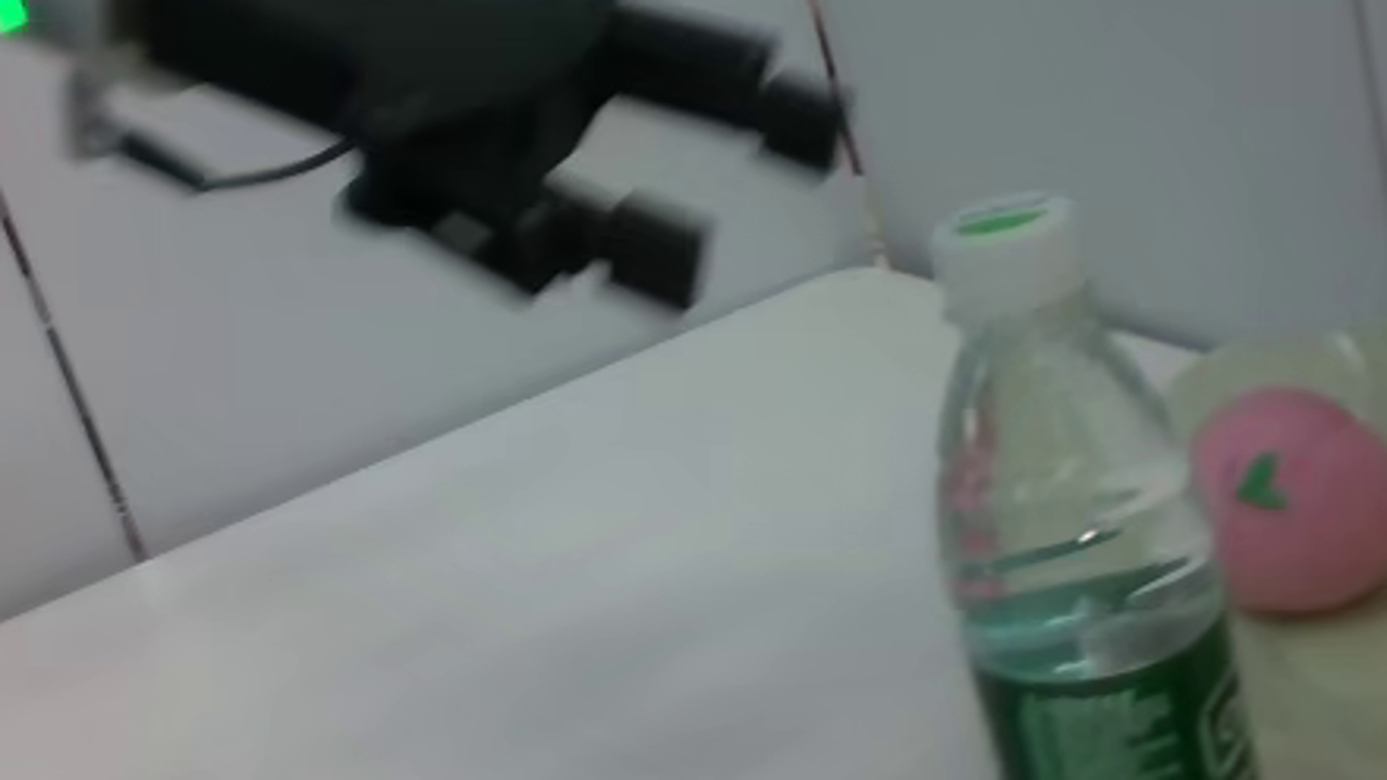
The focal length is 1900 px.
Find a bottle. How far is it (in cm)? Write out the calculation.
Position in the image: (1080, 548)
Edge pixels: (964, 624), (1211, 562)
Apparent span = sqrt((1211 - 964)^2 + (624 - 562)^2) = 255 px
Physical span ≈ 5.5 cm
Distance = focal length * physical span / apparent span = 1900 * 5.5 / 255 = 41.0 cm
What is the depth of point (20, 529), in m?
0.843
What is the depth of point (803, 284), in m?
1.000
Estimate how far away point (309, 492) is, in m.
0.897
